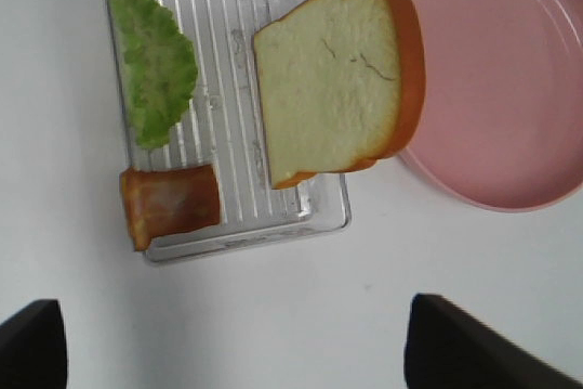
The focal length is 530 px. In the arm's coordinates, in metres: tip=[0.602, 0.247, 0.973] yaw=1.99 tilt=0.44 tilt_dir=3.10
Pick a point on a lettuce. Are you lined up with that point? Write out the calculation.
Lettuce: at (158, 68)
Spot straight below the gripper: (153, 250)
Error right in the picture ≈ 0.001 m
Error up in the picture ≈ 0.120 m
Picture right, in the arm's axes = (cos(yaw), sin(yaw)) = (cos(1.99), sin(1.99)) = (-0.407, 0.913)
Picture up, in the arm's axes = (-sin(yaw), cos(yaw)) = (-0.913, -0.407)
Move = error right * picture right + error up * picture up = 0.001 * (-0.407, 0.913) + 0.120 * (-0.913, -0.407) = (-0.110, -0.048) m
Goal = tip + move = (0.602, 0.247) + (-0.110, -0.048) = (0.492, 0.199) m
Length of the move = sqrt((-0.110)^2 + (-0.048)^2) = 0.120 m
Lined up (within 0.02 m)? 0.120 >= 0.02, so no
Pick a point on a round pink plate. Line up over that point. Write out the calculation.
Round pink plate: at (498, 141)
Spot straight below the gripper: (153, 250)
Error right in the picture ≈ 0.263 m
Error up in the picture ≈ 0.083 m
Picture right, in the arm's axes = (cos(yaw), sin(yaw)) = (cos(1.99), sin(1.99)) = (-0.407, 0.913)
Picture up, in the arm's axes = (-sin(yaw), cos(yaw)) = (-0.913, -0.407)
Move = error right * picture right + error up * picture up = 0.263 * (-0.407, 0.913) + 0.083 * (-0.913, -0.407) = (-0.183, 0.206) m
Goal = tip + move = (0.602, 0.247) + (-0.183, 0.206) = (0.419, 0.453) m
Length of the move = sqrt((-0.183)^2 + 0.206^2) = 0.276 m
Lined up before moving (within 0.02 m)? 0.276 >= 0.02, so no
